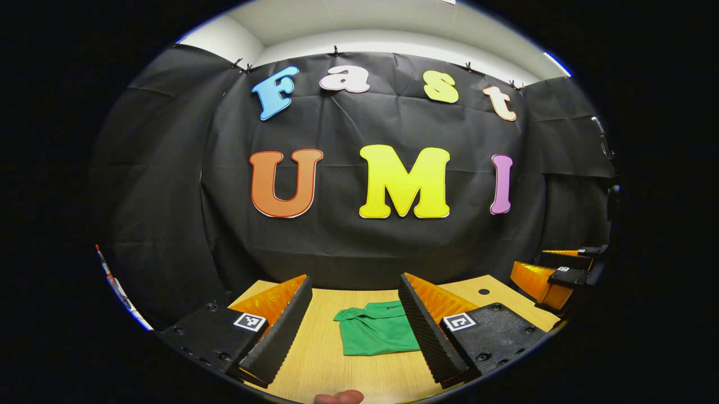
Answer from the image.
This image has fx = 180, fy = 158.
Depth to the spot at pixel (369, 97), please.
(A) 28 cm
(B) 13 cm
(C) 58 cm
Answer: (C) 58 cm
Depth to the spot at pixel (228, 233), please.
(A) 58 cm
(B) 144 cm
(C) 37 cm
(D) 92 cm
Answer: (A) 58 cm
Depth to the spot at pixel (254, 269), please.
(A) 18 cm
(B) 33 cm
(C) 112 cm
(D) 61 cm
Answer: (D) 61 cm
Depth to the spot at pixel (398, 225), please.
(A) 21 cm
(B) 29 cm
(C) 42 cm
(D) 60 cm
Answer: (D) 60 cm
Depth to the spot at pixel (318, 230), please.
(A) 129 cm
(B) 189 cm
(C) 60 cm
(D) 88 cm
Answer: (C) 60 cm
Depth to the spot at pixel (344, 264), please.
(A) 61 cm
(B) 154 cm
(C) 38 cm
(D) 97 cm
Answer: (A) 61 cm
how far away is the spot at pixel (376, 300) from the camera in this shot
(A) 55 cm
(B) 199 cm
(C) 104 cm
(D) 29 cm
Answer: (A) 55 cm
